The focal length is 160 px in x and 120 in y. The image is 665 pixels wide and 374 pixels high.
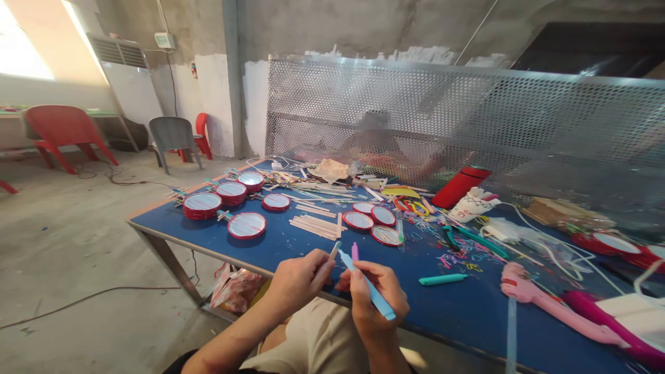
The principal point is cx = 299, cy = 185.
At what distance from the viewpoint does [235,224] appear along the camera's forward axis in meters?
0.326

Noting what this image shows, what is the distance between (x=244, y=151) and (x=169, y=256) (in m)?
2.595

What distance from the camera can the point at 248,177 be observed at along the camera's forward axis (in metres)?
0.481

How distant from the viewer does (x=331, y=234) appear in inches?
14.29

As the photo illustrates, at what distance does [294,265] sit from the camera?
0.232 m

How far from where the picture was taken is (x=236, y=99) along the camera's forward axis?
6.984 feet

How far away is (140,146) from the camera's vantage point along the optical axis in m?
2.733

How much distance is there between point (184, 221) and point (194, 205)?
56 millimetres

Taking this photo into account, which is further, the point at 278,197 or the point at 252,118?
the point at 252,118

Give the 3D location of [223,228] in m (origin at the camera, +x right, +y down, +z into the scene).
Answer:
(-0.160, 0.120, 0.344)

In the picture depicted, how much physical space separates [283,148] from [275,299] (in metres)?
0.709

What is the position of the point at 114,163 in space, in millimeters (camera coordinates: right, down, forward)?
(-2316, -366, 2045)

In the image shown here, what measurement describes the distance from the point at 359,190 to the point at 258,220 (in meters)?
0.405

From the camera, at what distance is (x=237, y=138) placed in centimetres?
252.5

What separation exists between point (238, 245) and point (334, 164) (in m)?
0.494

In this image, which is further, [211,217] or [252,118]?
[252,118]

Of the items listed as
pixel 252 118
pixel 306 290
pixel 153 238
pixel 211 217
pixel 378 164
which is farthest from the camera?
pixel 252 118

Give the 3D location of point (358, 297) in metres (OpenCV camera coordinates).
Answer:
(0.068, 0.170, 0.189)

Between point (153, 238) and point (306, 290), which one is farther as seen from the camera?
point (153, 238)

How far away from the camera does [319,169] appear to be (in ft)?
2.172

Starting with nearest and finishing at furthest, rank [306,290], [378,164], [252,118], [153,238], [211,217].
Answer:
1. [306,290]
2. [211,217]
3. [153,238]
4. [378,164]
5. [252,118]

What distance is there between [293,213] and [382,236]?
0.222 metres

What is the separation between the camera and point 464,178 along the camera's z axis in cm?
51.1
